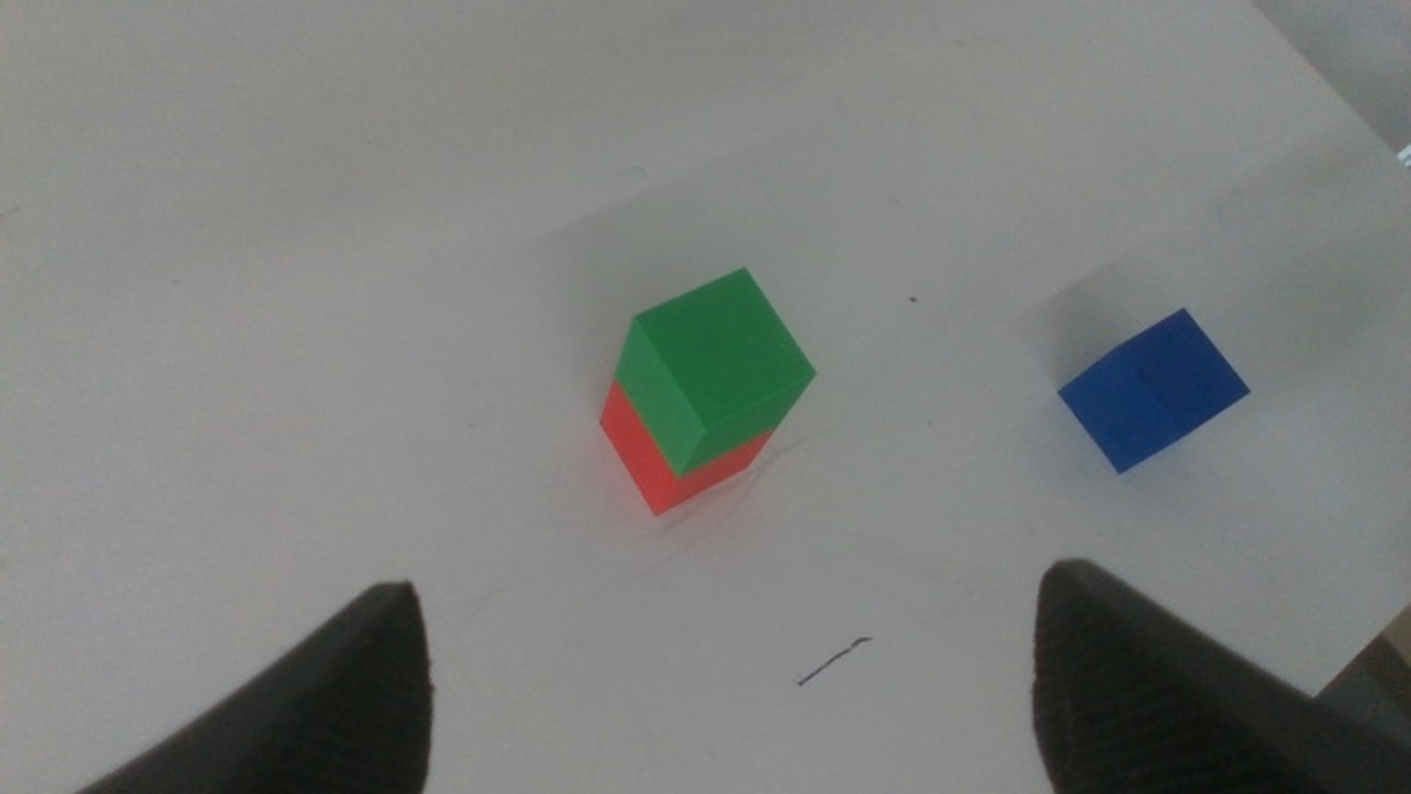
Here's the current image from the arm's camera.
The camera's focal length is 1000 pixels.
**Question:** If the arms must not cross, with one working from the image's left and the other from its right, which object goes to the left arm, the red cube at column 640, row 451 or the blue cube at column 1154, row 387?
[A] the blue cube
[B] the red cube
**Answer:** B

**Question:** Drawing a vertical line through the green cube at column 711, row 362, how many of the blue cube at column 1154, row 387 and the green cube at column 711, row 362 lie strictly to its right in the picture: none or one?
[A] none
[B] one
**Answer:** B

